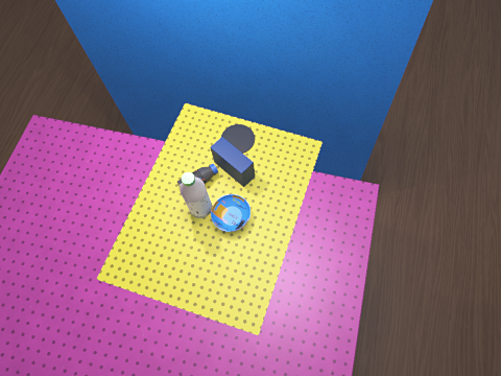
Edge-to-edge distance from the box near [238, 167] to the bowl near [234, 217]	3.7 cm
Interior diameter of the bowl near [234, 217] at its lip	10.2 cm
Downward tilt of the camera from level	65°
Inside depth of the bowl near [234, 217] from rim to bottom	2.5 cm
